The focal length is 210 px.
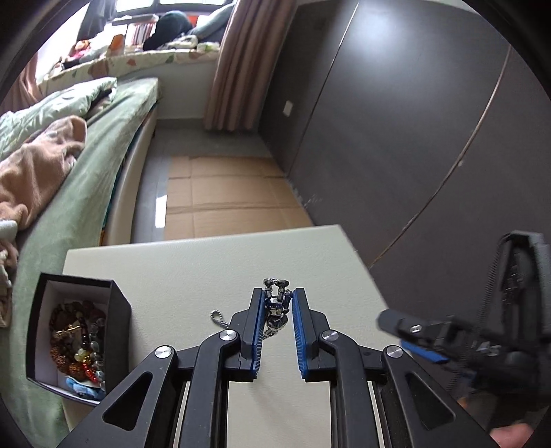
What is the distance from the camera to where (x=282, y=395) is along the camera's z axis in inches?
6.90

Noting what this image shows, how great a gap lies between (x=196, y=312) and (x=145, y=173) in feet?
3.569

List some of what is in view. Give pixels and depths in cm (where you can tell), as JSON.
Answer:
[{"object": "black jewelry box", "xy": [118, 331], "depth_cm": 14.1}, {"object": "silver necklace", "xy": [276, 312]}, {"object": "white table", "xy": [192, 276], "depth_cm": 23.6}]

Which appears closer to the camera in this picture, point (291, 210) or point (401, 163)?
point (401, 163)

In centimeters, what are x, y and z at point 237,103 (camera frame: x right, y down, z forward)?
(-28.2, -95.5, 125.4)

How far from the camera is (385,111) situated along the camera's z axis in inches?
22.10

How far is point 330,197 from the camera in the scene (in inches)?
35.74

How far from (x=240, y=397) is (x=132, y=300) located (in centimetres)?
15.6

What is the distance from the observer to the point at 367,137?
663mm

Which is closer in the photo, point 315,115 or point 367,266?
point 367,266

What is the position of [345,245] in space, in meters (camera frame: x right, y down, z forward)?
(0.112, 0.010, 0.335)

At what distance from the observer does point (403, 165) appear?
55.0cm

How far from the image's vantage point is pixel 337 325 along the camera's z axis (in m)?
0.243

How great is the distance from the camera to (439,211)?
46.3cm

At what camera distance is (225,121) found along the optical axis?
1.356m

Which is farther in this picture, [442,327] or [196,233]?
[196,233]

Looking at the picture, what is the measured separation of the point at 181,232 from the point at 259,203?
41.1cm

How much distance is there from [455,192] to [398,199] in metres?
0.204
